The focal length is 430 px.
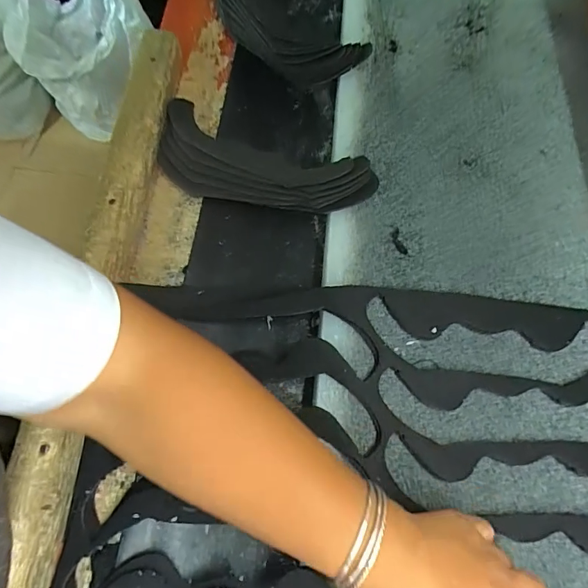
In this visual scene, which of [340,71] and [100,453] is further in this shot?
[340,71]

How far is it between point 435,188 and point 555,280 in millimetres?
159

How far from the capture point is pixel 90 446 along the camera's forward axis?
369 millimetres

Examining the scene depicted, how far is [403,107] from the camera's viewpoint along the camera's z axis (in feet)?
1.737

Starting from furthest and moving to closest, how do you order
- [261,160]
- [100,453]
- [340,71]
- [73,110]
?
[73,110] > [340,71] > [261,160] > [100,453]

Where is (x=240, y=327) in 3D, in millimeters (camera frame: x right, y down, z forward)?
(-55, 34, 437)

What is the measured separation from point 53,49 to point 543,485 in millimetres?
1509

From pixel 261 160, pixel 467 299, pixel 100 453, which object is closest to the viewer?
pixel 100 453

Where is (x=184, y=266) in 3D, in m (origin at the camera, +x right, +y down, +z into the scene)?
(-0.113, -0.028, 0.442)

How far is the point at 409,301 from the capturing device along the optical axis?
0.429m

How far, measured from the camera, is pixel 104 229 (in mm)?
407

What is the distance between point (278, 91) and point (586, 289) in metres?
0.432

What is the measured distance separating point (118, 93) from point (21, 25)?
0.952ft

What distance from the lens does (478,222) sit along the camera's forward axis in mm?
473

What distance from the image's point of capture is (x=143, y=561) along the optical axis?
33.5 cm

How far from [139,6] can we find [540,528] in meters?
1.385

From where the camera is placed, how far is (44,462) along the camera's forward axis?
33.1 cm

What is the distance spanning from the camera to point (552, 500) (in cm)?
36.7

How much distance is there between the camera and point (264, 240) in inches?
18.98

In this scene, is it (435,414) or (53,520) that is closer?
(53,520)

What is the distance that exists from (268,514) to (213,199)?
0.330 m

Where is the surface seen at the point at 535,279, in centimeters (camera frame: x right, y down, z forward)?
(25.2, -1.5, 44.9)

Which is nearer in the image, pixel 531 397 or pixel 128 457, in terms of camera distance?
pixel 128 457
